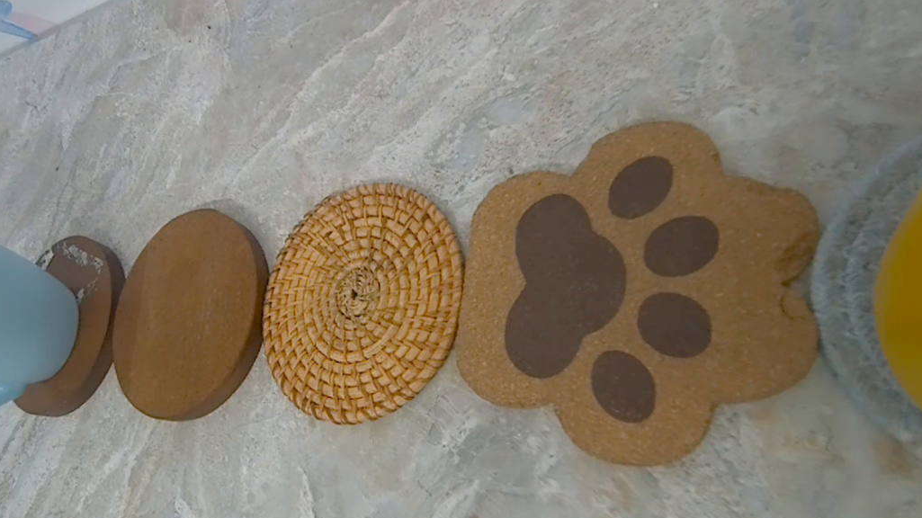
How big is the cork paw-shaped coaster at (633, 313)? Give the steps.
Physical size ≈ 11.8 cm
Edge pixels: (637, 464), (639, 125)
Size in the image = √((639 − 637)² + (464 − 125)²) = 339 px
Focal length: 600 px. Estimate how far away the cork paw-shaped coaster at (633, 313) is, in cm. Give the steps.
Depth = focal length × physical size / size in the image = 600 × 11.8 / 339 = 20.9 cm
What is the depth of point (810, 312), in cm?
18.8
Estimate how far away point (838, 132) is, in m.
0.20
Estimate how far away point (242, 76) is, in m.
0.37
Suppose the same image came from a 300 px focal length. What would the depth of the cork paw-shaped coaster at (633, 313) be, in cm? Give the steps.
Depth = focal length × physical size / size in the image = 300 × 11.8 / 339 = 10.4 cm
